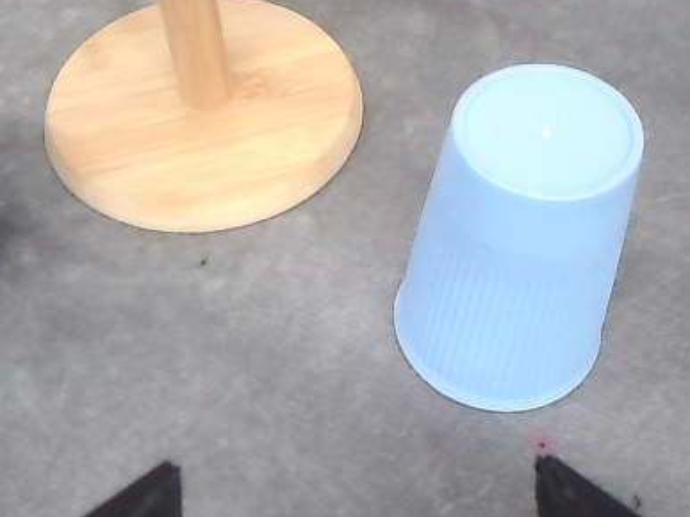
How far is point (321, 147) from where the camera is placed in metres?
0.370

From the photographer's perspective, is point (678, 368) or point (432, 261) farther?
point (678, 368)

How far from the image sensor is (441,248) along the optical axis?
0.268m

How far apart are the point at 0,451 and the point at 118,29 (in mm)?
221

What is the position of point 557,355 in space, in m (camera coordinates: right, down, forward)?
(0.076, 0.035, 0.285)

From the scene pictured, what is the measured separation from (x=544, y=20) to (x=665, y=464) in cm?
25.2

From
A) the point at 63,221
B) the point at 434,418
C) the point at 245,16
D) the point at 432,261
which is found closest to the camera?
the point at 432,261

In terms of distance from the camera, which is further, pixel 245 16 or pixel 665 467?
pixel 245 16

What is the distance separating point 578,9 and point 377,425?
27.0cm

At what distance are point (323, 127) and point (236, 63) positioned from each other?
6.0 centimetres

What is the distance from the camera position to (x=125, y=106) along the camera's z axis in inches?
15.05

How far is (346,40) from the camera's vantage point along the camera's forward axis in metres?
0.433

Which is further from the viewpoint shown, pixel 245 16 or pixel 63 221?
pixel 245 16

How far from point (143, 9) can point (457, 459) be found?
0.920ft

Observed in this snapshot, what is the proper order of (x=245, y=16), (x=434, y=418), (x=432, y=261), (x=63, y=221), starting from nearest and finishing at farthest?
(x=432, y=261) < (x=434, y=418) < (x=63, y=221) < (x=245, y=16)

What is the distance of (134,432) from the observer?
0.302 m

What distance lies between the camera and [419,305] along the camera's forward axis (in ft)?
0.973

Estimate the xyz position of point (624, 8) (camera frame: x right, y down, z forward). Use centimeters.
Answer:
(15.3, -13.6, 44.5)

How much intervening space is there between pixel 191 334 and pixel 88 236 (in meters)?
0.071

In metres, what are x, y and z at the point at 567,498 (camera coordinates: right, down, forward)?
(0.030, 0.033, 0.108)

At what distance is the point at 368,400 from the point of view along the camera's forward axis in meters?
0.309

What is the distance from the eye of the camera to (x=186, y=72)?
1.189 ft

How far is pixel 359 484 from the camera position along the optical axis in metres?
0.289
